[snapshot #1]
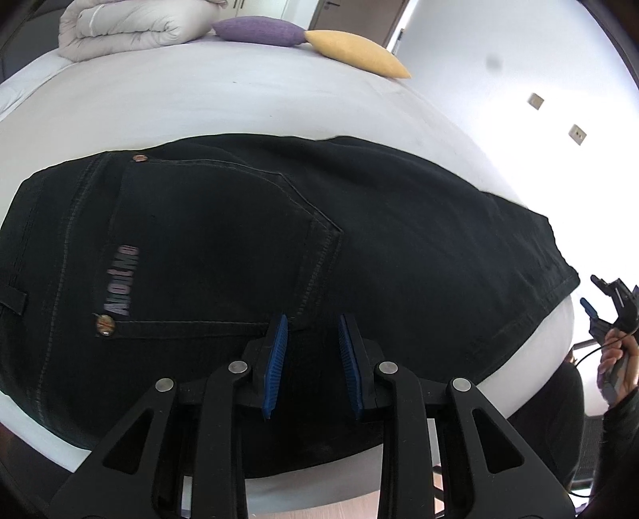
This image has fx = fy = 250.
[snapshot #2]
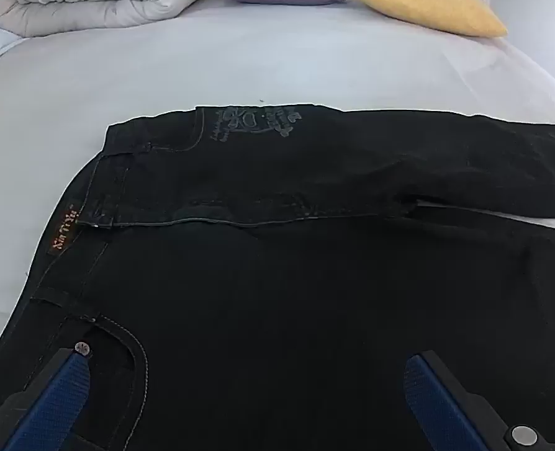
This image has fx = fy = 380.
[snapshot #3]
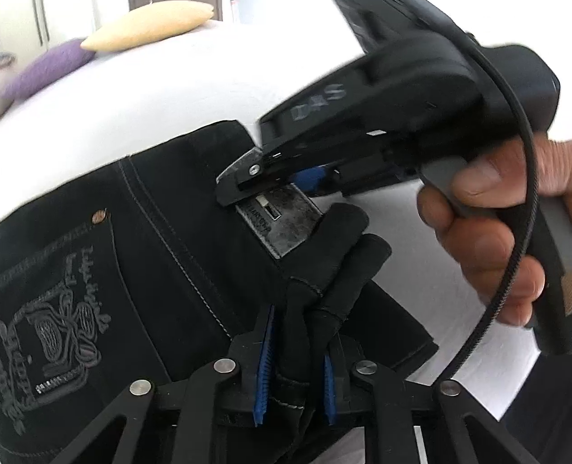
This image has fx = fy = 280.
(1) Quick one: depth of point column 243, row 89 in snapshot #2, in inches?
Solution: 19.9 inches.
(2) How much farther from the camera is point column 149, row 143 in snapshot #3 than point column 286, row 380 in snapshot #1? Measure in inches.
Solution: 7.2 inches.
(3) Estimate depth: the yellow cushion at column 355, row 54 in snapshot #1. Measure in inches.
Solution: 26.0 inches.
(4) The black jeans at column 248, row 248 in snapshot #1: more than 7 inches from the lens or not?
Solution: No.
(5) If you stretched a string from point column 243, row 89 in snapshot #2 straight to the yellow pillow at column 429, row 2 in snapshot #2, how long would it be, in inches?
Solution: 23.1 inches.
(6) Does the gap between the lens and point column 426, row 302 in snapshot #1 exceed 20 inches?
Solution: No.
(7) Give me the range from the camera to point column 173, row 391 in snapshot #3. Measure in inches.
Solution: 2.7 inches.
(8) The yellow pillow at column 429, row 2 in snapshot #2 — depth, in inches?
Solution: 29.4 inches.
